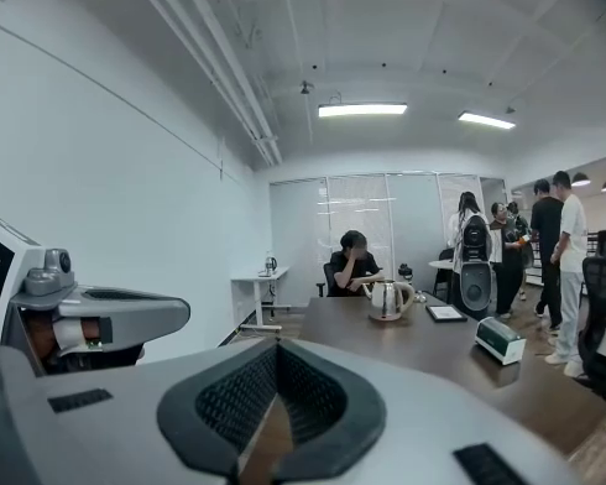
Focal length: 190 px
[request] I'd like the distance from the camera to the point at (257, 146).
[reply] Roughly 273.4 centimetres.
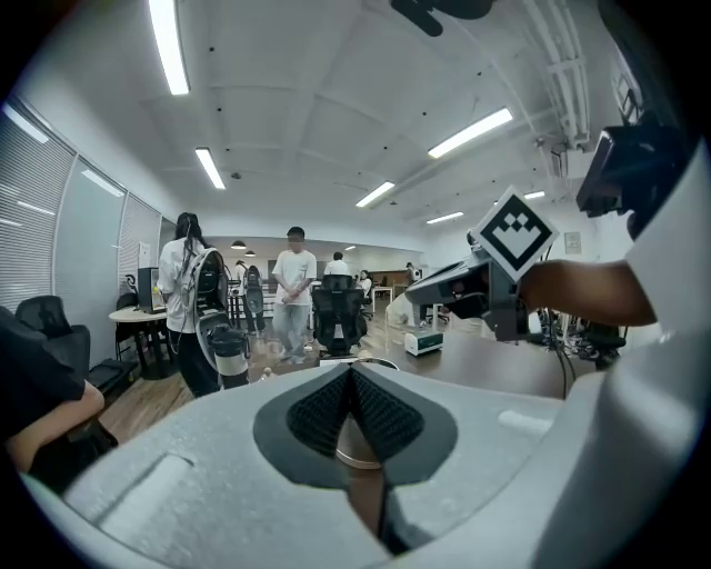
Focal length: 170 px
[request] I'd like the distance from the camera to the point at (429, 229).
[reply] Roughly 621.2 centimetres.
